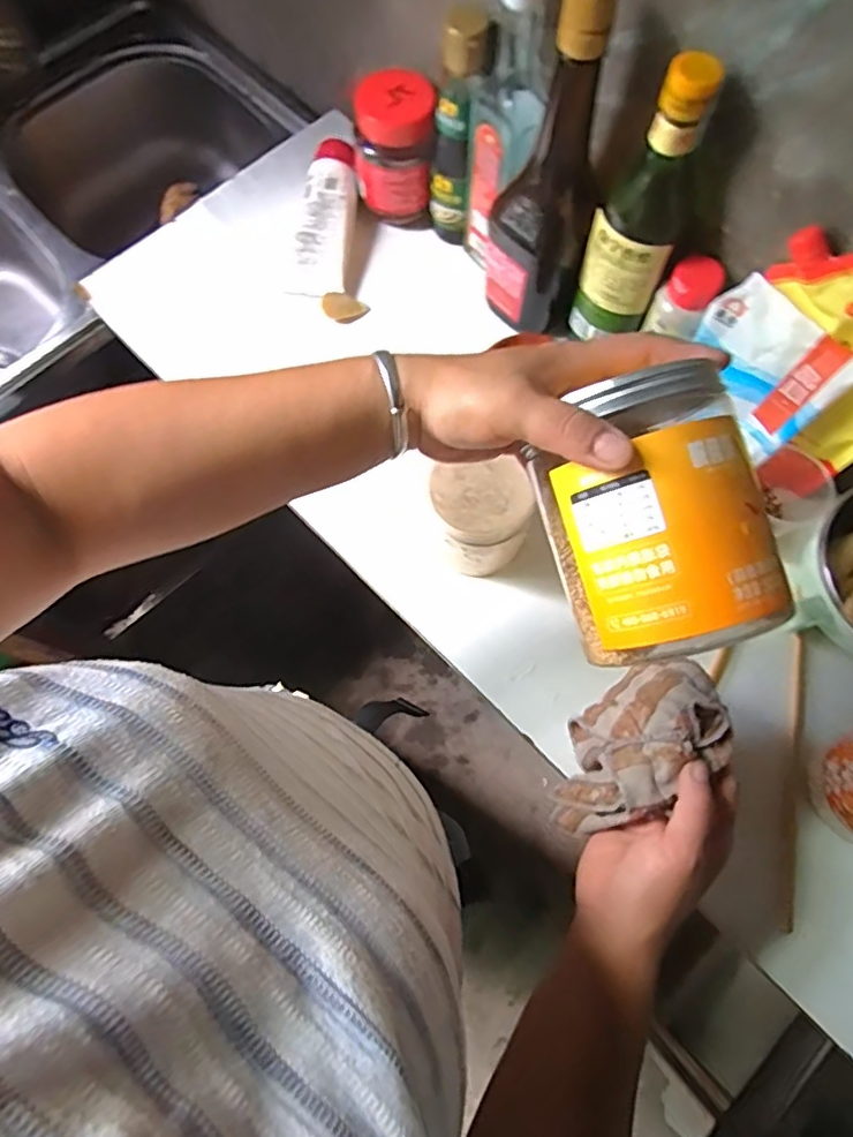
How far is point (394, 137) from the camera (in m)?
0.597
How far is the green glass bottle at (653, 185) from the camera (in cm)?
48.3
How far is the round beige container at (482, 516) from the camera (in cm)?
51.3
